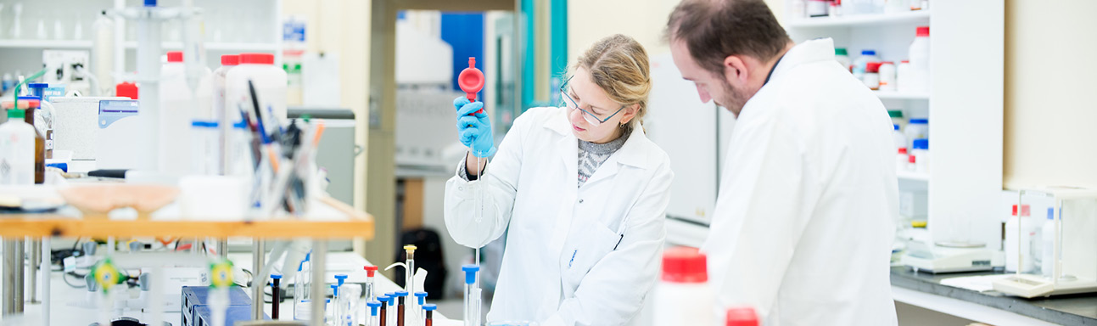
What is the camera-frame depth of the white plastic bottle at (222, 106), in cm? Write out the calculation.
Edge pixels: (229, 54), (217, 173)
Physical span across the view ≈ 18.0 cm
Apparent span = √((229 − 217)² + (173 − 54)²) = 120 px
Focal length ≈ 950 px
Distance = focal length × physical span / apparent span = 950 × 18.0 / 120 = 142.5 cm
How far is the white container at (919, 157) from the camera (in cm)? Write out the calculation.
Edge pixels: (919, 138), (919, 172)
Physical span across the view ≈ 11.7 cm
Apparent span = 172 − 138 = 34 px
Distance = focal length × physical span / apparent span = 950 × 11.7 / 34 = 326.9 cm
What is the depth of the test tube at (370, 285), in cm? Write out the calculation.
Edge pixels: (370, 264), (372, 301)
Physical span across the view ≈ 7.7 cm
Apparent span = √((372 − 370)² + (301 − 264)²) = 37 px
Distance = focal length × physical span / apparent span = 950 × 7.7 / 37 = 197.7 cm
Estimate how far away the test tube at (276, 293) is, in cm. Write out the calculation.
Edge pixels: (276, 273), (276, 319)
Physical span across the view ≈ 9.4 cm
Apparent span = 319 − 273 = 46 px
Distance = focal length × physical span / apparent span = 950 × 9.4 / 46 = 194.1 cm
